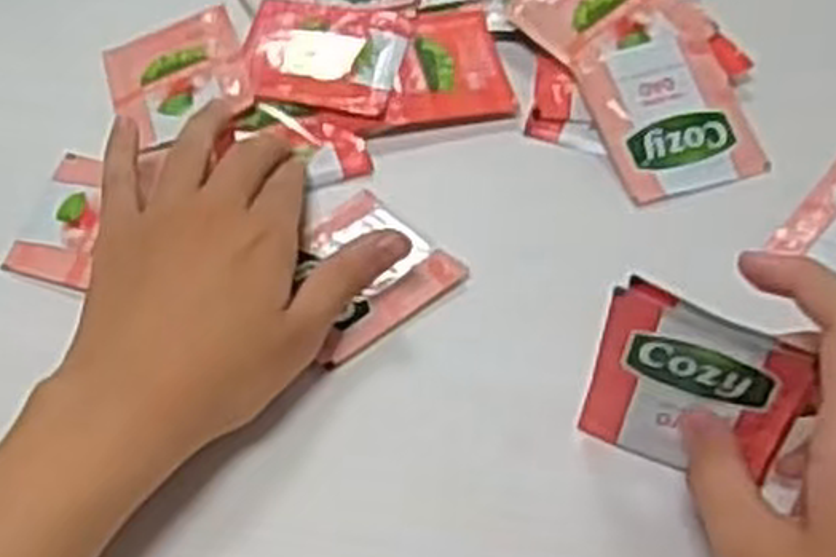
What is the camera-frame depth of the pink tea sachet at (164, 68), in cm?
56.8
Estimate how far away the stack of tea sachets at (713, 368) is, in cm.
41.6
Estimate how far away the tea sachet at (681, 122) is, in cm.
53.2
